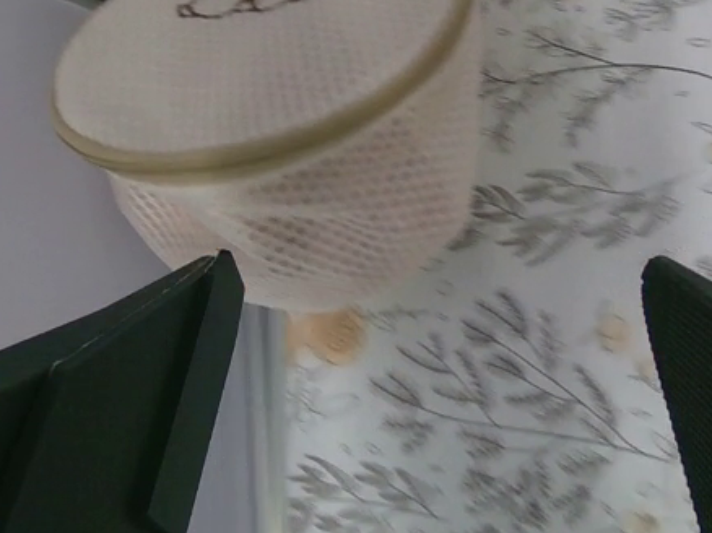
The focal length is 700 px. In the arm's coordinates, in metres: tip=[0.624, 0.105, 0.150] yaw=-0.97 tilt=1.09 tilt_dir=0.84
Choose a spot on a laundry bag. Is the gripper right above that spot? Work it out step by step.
Laundry bag: pixel (269, 72)
Where the gripper would land: (575, 278)
Gap right in the picture ~ -0.076 m
Gap up in the picture ~ 0.063 m
Picture right, in the arm's axes = (cos(yaw), sin(yaw)) = (cos(-0.97), sin(-0.97)) = (0.565, -0.825)
Picture up, in the arm's axes = (-sin(yaw), cos(yaw)) = (0.825, 0.565)
Move = gap right * picture right + gap up * picture up = -0.076 * (0.565, -0.825) + 0.063 * (0.825, 0.565) = (0.009, 0.098) m
Goal = tip + move = (0.624, 0.105) + (0.009, 0.098) = (0.633, 0.203) m
Length of the move = sqrt(0.009**2 + 0.098**2) = 0.098 m
Lined up (within 0.02 m)? 0.098 >= 0.02, so no
